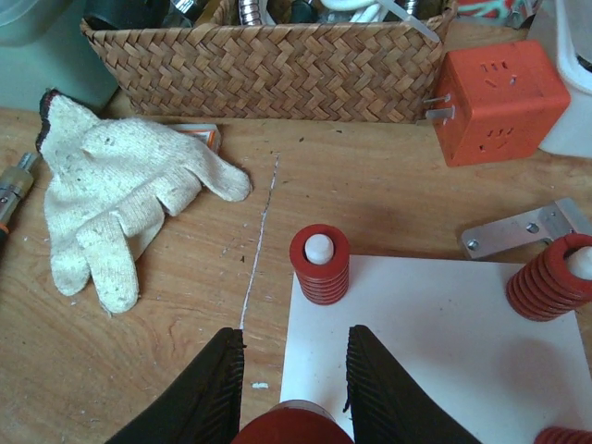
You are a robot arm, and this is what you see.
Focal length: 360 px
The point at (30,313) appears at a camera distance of 0.253 metres.
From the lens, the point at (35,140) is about 0.334 metres away.
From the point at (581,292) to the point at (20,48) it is 0.368 metres.
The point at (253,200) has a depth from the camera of 0.274 metres.
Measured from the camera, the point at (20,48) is 0.253 metres away.
